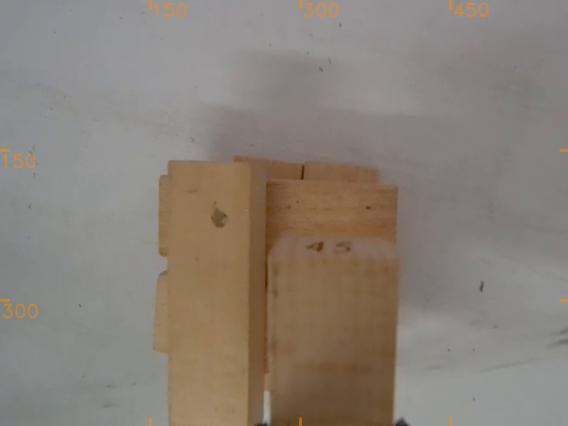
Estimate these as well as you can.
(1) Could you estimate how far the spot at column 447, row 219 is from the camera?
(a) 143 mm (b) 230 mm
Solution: (a)
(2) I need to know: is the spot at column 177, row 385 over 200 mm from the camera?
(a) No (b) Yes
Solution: (a)
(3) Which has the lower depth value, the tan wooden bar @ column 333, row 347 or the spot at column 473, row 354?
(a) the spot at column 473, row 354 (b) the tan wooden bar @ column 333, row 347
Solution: (b)
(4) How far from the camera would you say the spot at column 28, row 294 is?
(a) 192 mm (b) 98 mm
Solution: (a)
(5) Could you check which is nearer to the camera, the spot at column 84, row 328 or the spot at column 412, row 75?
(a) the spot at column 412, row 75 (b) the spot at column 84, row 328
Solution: (a)
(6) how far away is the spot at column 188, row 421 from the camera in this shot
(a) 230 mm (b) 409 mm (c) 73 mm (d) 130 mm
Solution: (d)
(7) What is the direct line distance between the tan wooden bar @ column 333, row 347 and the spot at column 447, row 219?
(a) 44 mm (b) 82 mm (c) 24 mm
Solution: (b)
